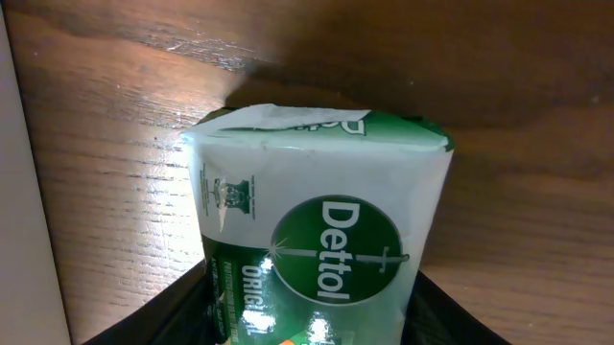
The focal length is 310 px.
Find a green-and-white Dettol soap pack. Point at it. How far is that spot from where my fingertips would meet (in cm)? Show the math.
Where the fingertips would meet: pixel (303, 285), depth ≈ 9.5 cm
Green-and-white Dettol soap pack: pixel (317, 211), depth ≈ 6.3 cm
Forward = object depth - fingertip depth = 6.3 - 9.5 = -3.2 cm
Right of the fingertips ≈ 0.3 cm
Down from the fingertips ≈ -2.7 cm
Straight-line distance = √(forward² + right² + down²) = √((-3.2)² + 0.3² + (-2.7)²) = 4.2 cm
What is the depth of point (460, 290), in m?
0.106
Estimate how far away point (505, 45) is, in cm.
7.5
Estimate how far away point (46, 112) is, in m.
0.090
